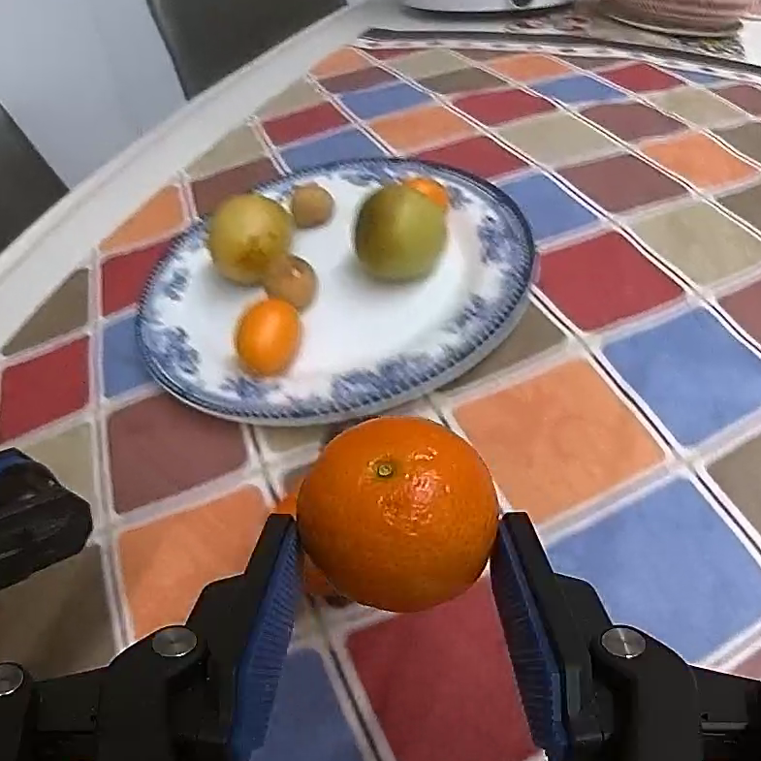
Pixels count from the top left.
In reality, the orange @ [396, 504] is 1.5 in wide.
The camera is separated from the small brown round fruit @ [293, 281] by 11.4 in.
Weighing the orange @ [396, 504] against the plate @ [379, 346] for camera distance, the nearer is the orange.
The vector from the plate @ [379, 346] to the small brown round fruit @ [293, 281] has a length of 2.2 in.
